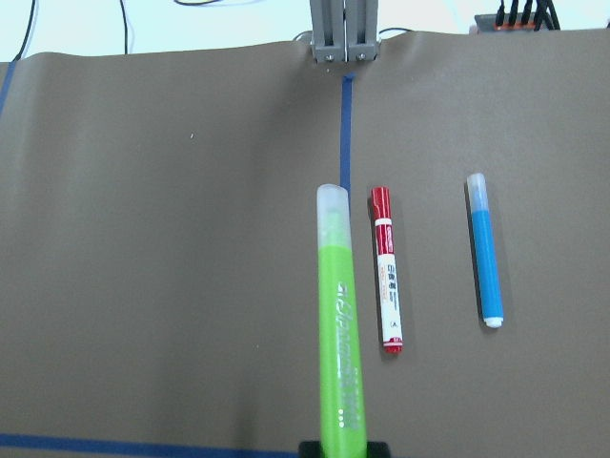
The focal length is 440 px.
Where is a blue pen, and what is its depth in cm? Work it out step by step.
Pixel: (477, 191)
Edges: (476, 174), (494, 328)
Span in pixels = √((494 − 476)² + (328 − 174)²) = 155 px
Real span ≈ 13.7 cm
Depth = focal length × real span / span in pixels = 440 × 13.7 / 155 = 38.9 cm
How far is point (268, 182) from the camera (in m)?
0.434
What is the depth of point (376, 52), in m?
0.457
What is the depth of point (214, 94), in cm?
47.6
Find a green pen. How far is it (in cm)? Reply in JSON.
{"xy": [341, 400], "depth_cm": 15.1}
